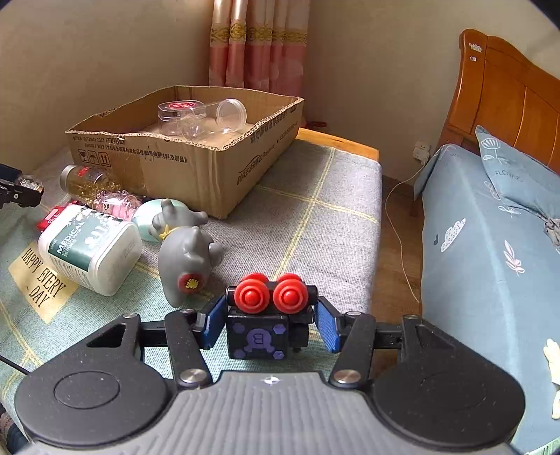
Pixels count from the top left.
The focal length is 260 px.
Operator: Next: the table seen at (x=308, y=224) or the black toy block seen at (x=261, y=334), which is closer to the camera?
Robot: The black toy block.
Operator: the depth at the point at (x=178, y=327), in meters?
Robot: About 0.085 meters.
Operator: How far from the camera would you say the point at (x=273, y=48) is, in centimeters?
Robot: About 74.7 centimeters.
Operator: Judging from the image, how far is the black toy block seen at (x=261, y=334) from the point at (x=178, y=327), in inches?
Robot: About 1.9 inches.
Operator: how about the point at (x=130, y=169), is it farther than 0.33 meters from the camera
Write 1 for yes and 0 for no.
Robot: 0
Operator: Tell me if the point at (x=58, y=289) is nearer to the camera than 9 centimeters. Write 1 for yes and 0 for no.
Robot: 0
